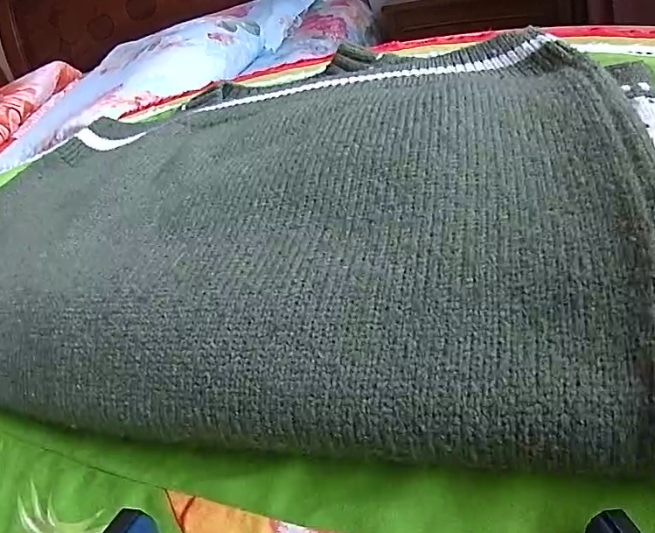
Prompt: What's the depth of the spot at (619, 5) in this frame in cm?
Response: Around 99.0 centimeters.

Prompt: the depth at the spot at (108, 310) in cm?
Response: 17.4 centimeters from the camera.

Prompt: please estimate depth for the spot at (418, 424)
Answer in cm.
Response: Depth: 11.4 centimeters.

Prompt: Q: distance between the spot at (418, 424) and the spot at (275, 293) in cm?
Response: approx 6.1 centimeters

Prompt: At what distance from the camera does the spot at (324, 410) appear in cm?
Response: Around 12.4 centimeters.

